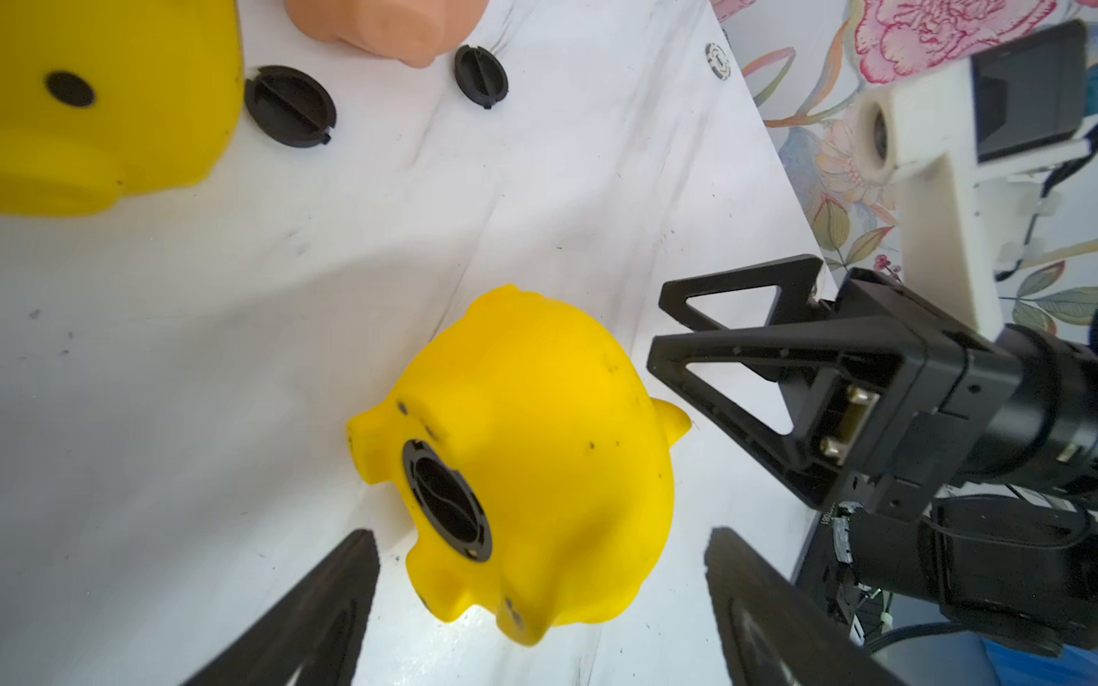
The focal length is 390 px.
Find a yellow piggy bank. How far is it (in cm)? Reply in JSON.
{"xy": [520, 437], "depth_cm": 11.0}
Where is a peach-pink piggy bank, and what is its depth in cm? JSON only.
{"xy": [406, 30], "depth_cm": 16.3}
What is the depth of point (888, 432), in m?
0.117
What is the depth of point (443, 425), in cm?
10.4
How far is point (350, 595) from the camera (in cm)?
8.2
